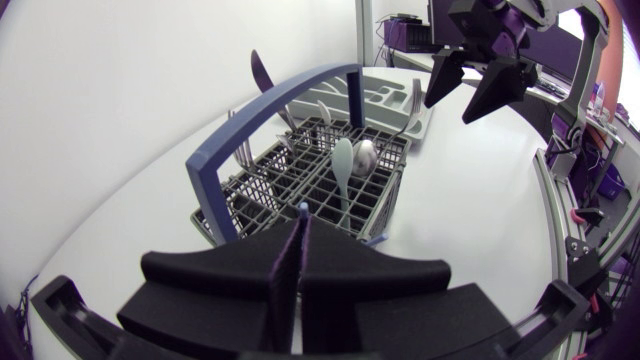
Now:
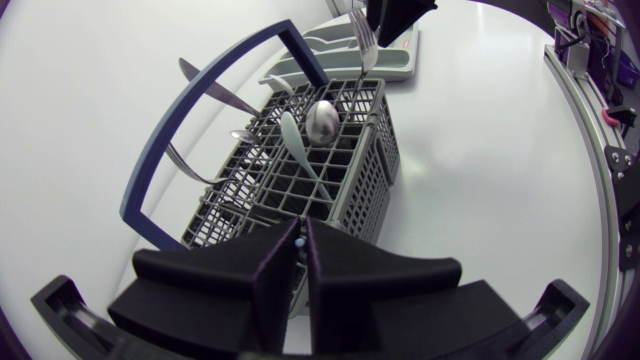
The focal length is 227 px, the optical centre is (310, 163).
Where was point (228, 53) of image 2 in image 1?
[322, 73]
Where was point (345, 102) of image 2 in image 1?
[378, 148]
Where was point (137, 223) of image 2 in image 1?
[210, 183]
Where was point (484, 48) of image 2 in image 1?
[485, 137]
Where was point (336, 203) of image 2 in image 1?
[368, 222]
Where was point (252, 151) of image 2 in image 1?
[282, 158]
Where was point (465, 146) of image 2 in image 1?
[450, 212]
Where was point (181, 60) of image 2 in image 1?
[254, 56]
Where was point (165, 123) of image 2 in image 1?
[269, 105]
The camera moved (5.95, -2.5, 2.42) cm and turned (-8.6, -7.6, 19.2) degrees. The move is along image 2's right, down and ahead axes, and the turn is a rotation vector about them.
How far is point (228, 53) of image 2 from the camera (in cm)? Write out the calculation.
Same point in image 1: (322, 73)
Lens distortion: too large to triangulate
Estimated depth ≈ 13.6 cm
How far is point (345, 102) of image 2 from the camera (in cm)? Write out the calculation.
Same point in image 1: (378, 148)
Lens distortion: small
With the camera's turn undone = (378, 148) rotated by (8.6, 7.6, -19.2) degrees = (399, 83)
Parallax in x = 399 − 345 = 54 px
Pixels from centre = 399 − 310 = 89 px
Depth = (focal length × move right − pixels from centre × move ahead) / parallax = (227 × 5.95 − 89 × 2.42) / 54 = (1350.65 − 215.38) / 54 = 1135.27 / 54 = 21.0 cm
